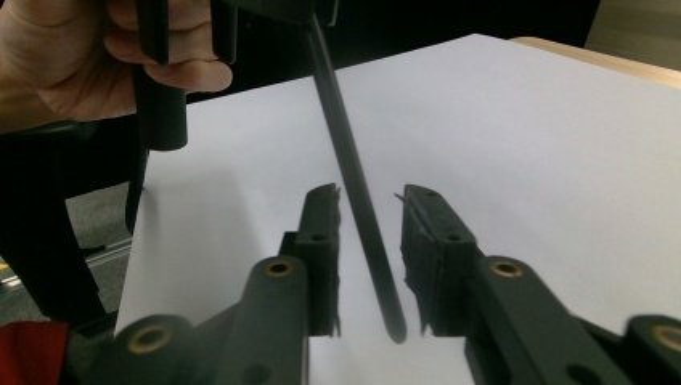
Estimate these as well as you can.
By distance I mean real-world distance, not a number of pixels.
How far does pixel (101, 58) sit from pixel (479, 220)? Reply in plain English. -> It comes to 23.5 cm.
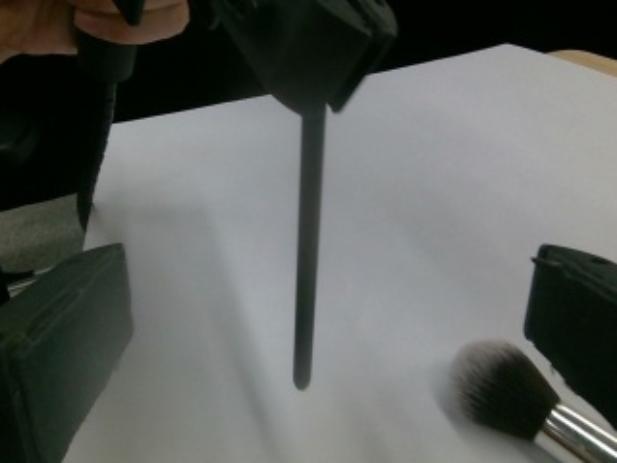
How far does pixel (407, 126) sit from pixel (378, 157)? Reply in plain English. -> It comes to 6.0 cm.
